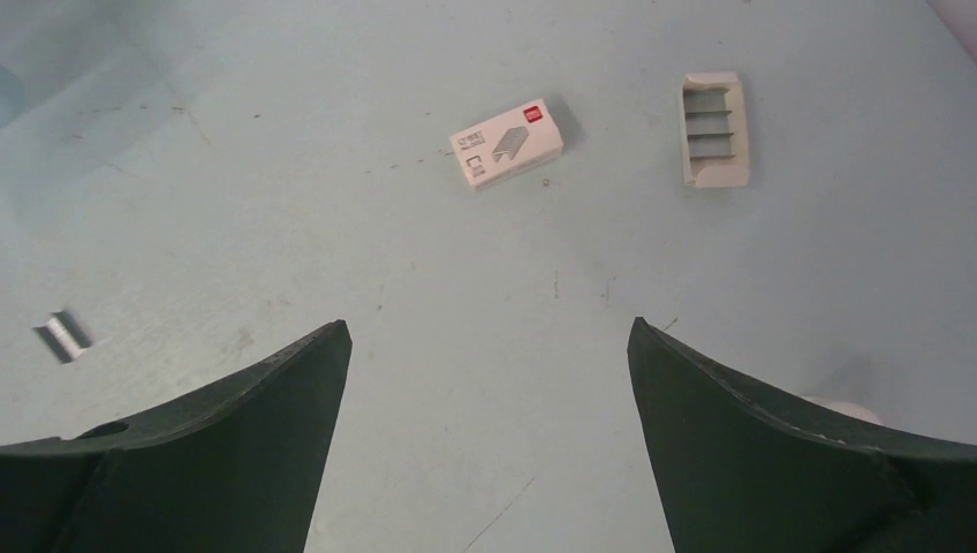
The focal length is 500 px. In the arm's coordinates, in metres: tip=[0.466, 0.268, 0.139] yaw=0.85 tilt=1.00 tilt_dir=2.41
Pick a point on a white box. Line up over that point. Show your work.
White box: at (510, 143)
Spot straight below the gripper: (486, 330)
Error right in the picture ≈ 0.013 m
Error up in the picture ≈ 0.098 m
Picture right, in the arm's axes = (cos(yaw), sin(yaw)) = (cos(0.85), sin(0.85)) = (0.660, 0.751)
Picture up, in the arm's axes = (-sin(yaw), cos(yaw)) = (-0.751, 0.660)
Move = error right × picture right + error up × picture up = 0.013 × (0.660, 0.751) + 0.098 × (-0.751, 0.660) = (-0.065, 0.074) m
New position = tip + move = (0.466, 0.268) + (-0.065, 0.074) = (0.401, 0.342) m
Length of the move = √((-0.065)² + 0.074²) = 0.098 m
Lined up to begin with (within 0.02 m)? 0.098 ≥ 0.02, so no
